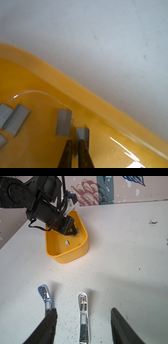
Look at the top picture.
So if I just push forward from here, do I pass within 0.04 m of the staples located at 63,123? Answer yes or no. Yes
What distance along the pointing axis separates the jaws from the staples located at 63,123 in meters? 0.011 m
